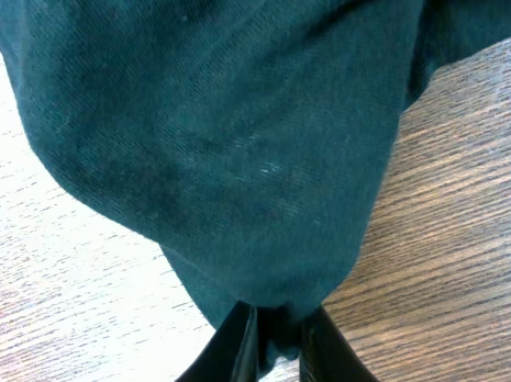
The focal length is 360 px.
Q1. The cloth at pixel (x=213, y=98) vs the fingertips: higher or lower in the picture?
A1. higher

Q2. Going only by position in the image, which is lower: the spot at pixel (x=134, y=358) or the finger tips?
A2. the spot at pixel (x=134, y=358)

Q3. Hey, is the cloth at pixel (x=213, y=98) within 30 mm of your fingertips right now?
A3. nope

